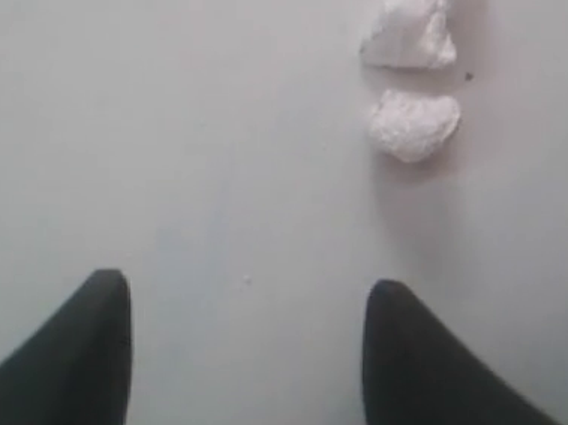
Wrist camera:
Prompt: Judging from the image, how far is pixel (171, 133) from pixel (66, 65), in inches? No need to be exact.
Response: 1 inch

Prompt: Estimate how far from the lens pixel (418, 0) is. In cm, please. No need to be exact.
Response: 16 centimeters

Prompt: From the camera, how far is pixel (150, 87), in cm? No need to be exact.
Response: 17 centimeters

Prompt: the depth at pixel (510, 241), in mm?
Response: 181 millimeters

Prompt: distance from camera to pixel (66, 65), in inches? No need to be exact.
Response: 7 inches

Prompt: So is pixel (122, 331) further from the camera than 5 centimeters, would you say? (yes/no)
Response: yes

